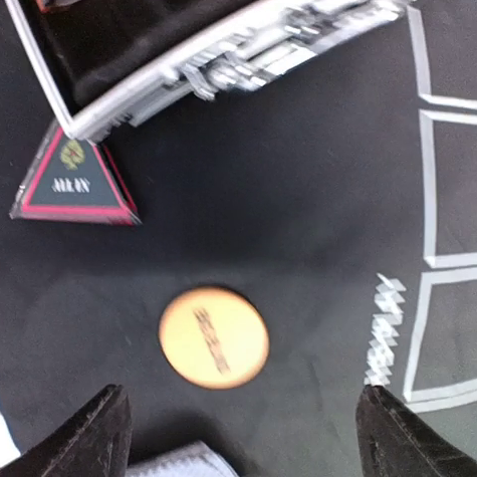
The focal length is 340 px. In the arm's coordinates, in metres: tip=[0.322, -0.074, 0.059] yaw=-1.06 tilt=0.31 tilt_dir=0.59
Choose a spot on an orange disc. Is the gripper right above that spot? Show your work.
Orange disc: pixel (213, 335)
Going straight down, the gripper lands at: (247, 329)
Gap right in the image ~ -0.015 m
Gap up in the image ~ -0.003 m
Image right, in the arm's axes = (cos(yaw), sin(yaw)) = (cos(-1.06), sin(-1.06)) = (0.489, -0.872)
Image up, in the arm's axes = (-sin(yaw), cos(yaw)) = (0.872, 0.489)
Move = gap right * image right + gap up * image up = -0.015 * (0.489, -0.872) + (-0.003) * (0.872, 0.489) = (-0.010, 0.012) m
Goal = tip + move = (0.322, -0.074) + (-0.010, 0.012) = (0.312, -0.062) m
Length of the move = sqrt((-0.010)**2 + 0.012**2) = 0.016 m
Lined up (within 0.02 m)? 0.016 < 0.02, so yes
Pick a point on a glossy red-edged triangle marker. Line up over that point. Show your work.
Glossy red-edged triangle marker: pixel (72, 183)
Going straight down, the gripper lands at: (247, 329)
Gap right in the image ~ -0.078 m
Gap up in the image ~ 0.067 m
Image right, in the arm's axes = (cos(yaw), sin(yaw)) = (cos(-1.06), sin(-1.06)) = (0.489, -0.872)
Image up, in the arm's axes = (-sin(yaw), cos(yaw)) = (0.872, 0.489)
Move = gap right * image right + gap up * image up = -0.078 * (0.489, -0.872) + 0.067 * (0.872, 0.489) = (0.020, 0.101) m
Goal = tip + move = (0.322, -0.074) + (0.020, 0.101) = (0.342, 0.027) m
Length of the move = sqrt(0.020**2 + 0.101**2) = 0.103 m
Lined up already (within 0.02 m)? 0.103 >= 0.02, so no
